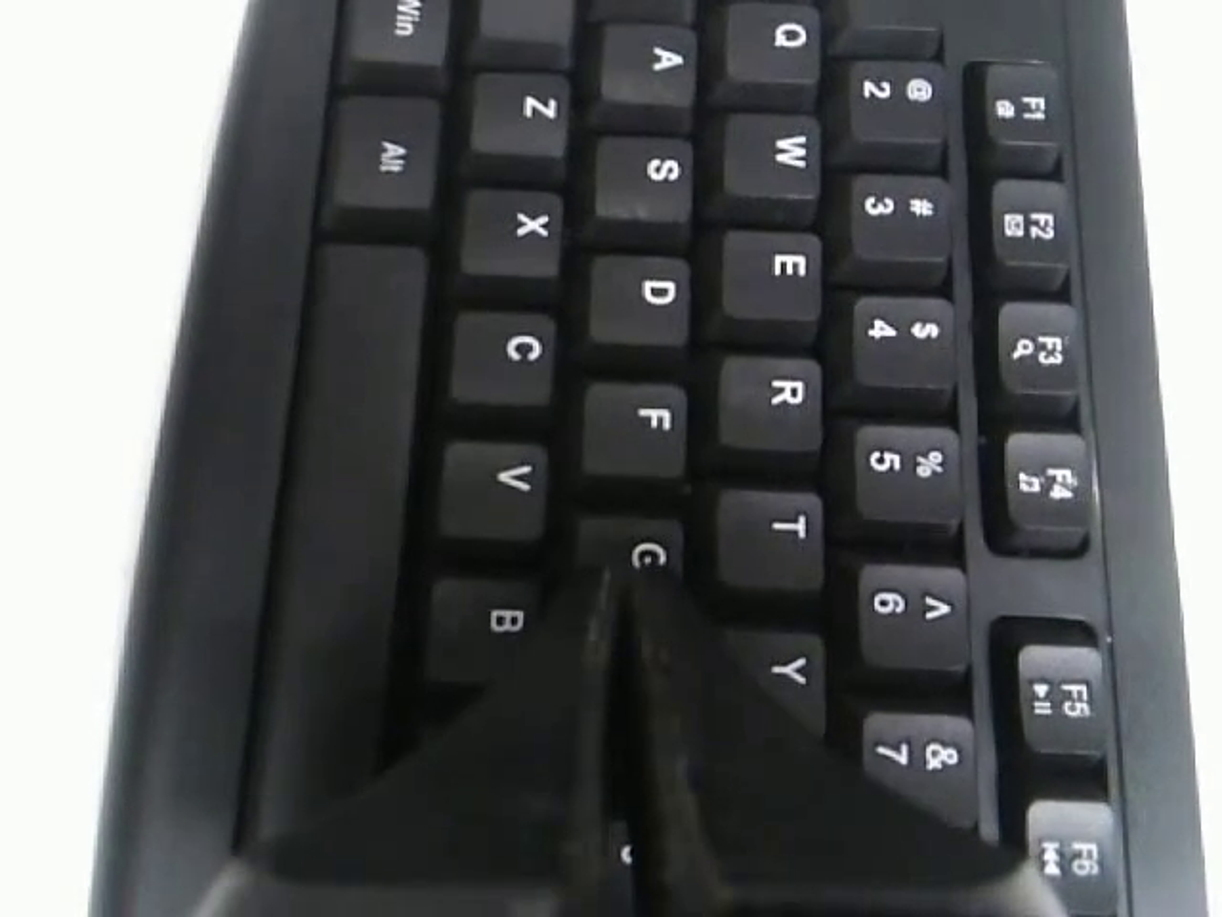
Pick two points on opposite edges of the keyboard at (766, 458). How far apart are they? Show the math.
Real span ≈ 14.4 cm
Edge pixels: (159, 458), (1163, 458)
Span in the image = 1163 - 159 = 1004 px
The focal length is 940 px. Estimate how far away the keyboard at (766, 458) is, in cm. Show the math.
Depth = focal length · real span / span in the image = 940 · 14.4 / 1004 = 13.5 cm
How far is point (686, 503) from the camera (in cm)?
13.1
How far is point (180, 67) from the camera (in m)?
0.162
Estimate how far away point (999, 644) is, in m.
0.128
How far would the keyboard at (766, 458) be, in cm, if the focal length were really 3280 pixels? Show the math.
Depth = focal length · real span / span in the image = 3280 · 14.4 / 1004 = 47.0 cm
